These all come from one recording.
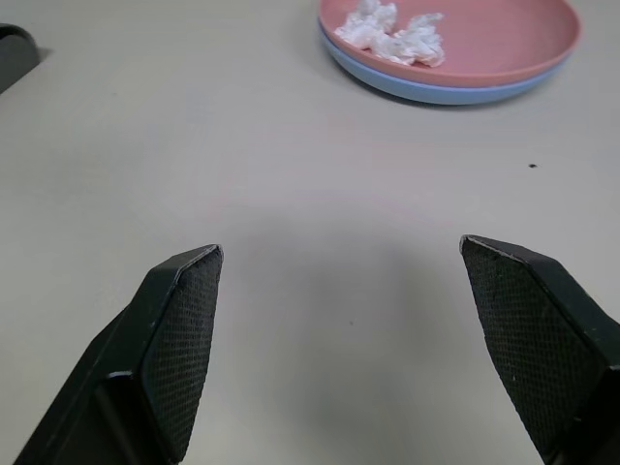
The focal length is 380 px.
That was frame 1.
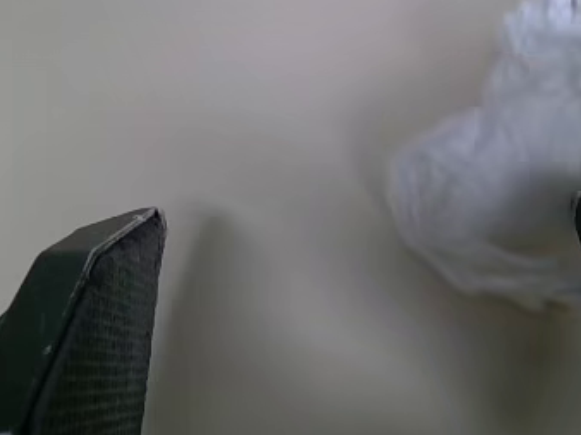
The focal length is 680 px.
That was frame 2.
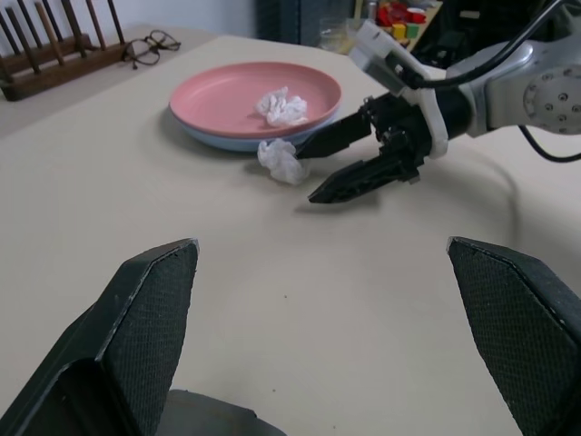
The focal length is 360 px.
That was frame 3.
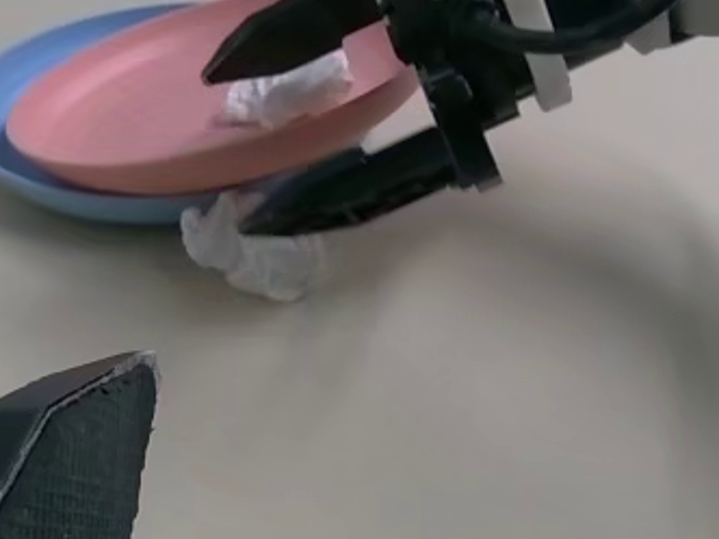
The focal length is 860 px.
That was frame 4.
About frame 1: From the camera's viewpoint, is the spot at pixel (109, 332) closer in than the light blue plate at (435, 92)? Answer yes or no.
yes
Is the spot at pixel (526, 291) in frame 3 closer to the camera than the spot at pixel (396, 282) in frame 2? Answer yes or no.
yes
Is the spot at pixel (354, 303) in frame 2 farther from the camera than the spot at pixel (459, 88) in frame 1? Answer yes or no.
no
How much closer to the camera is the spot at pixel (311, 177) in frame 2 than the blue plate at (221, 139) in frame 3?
217 mm
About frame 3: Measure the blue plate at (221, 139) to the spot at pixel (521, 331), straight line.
314 mm
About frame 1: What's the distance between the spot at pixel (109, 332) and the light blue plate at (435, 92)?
257 mm
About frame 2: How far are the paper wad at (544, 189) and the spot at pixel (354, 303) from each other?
36 mm
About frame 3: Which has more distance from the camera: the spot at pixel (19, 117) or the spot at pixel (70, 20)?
the spot at pixel (70, 20)
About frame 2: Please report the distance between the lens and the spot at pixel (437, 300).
114 mm
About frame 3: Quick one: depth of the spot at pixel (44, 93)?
493 mm
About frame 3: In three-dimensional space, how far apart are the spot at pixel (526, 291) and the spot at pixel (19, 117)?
552 mm
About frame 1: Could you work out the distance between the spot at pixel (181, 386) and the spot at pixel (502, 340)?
66 mm
